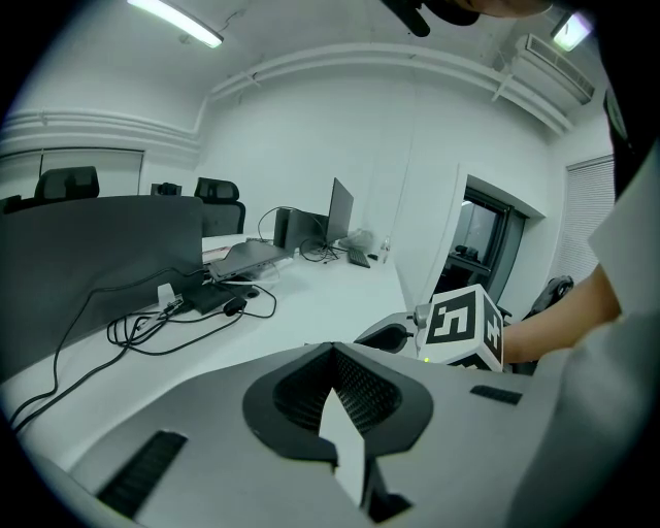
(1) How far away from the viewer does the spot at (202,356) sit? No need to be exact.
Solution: 8 inches
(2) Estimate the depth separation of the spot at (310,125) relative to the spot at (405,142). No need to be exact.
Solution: 10 inches
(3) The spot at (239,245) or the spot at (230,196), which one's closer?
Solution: the spot at (239,245)
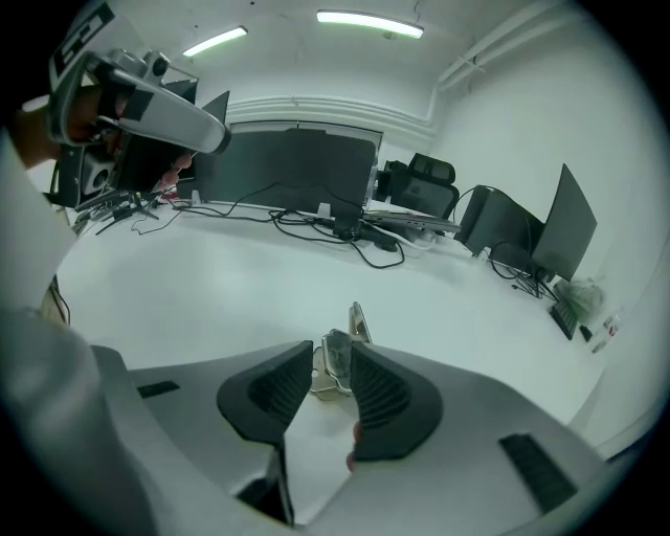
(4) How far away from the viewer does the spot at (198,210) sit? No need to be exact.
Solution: 18 inches
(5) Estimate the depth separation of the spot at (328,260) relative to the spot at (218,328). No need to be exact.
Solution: 6 inches
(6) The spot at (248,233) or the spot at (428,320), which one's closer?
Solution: the spot at (428,320)
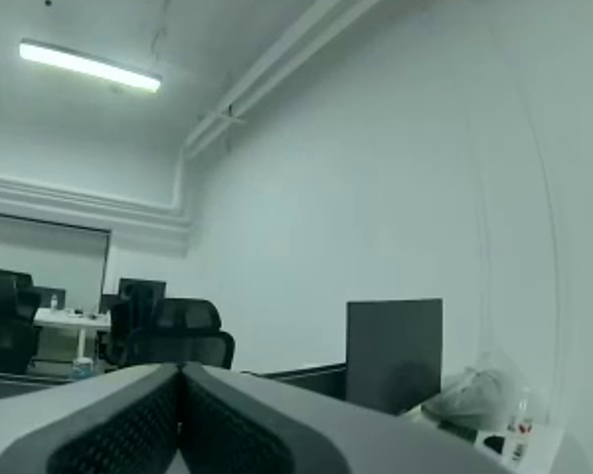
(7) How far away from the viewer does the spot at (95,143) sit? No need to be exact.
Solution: 116 inches
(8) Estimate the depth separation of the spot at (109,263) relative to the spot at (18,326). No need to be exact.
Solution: 91 inches
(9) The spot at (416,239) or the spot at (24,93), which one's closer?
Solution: the spot at (416,239)
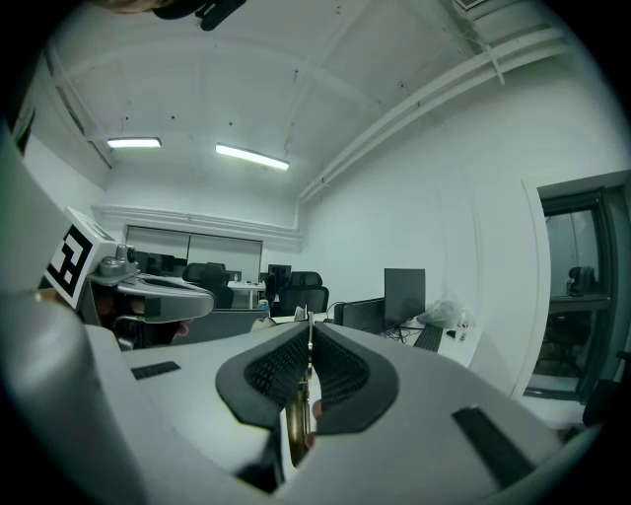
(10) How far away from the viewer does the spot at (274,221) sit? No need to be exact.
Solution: 142 inches
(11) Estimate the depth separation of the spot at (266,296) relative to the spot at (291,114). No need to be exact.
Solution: 43 inches
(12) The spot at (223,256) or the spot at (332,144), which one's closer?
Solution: the spot at (332,144)
